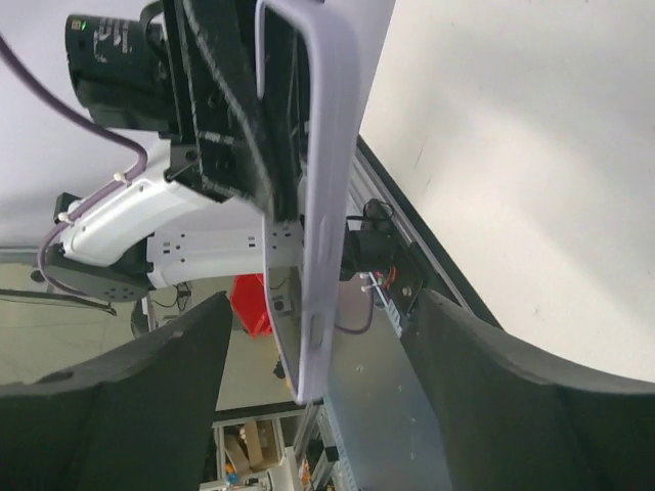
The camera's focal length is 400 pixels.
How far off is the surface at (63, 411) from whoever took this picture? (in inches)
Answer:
~2.2in
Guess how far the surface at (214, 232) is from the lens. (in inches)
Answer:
~20.2in
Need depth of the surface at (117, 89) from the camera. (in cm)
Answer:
~24.9cm
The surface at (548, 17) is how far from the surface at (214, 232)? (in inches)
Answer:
~16.5in
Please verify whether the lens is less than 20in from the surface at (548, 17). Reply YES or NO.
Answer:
YES
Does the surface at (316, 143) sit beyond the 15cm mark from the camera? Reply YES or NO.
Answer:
NO
